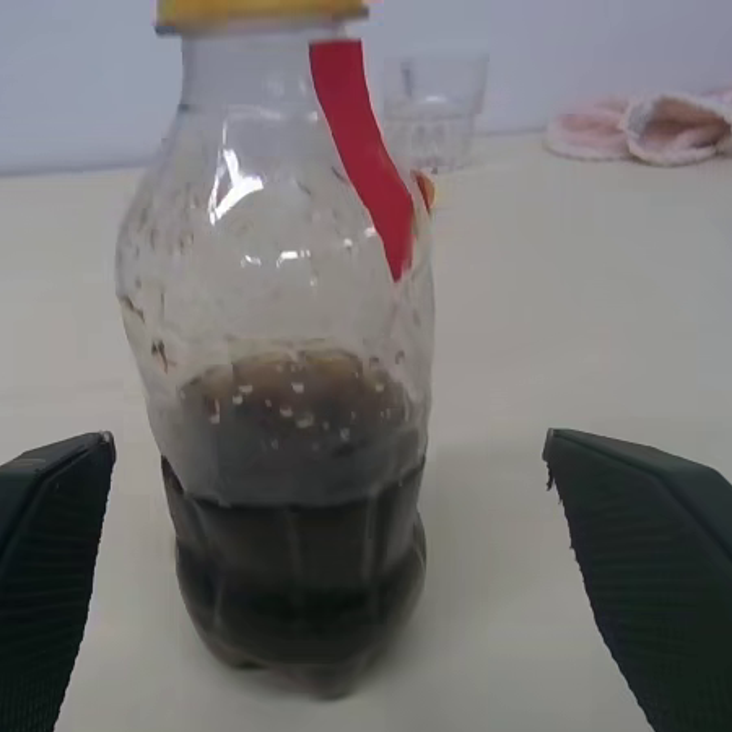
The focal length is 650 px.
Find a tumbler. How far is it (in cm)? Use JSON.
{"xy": [436, 108], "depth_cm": 47.8}
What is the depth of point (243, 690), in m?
0.155
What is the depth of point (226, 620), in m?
0.145
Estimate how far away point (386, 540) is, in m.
0.137
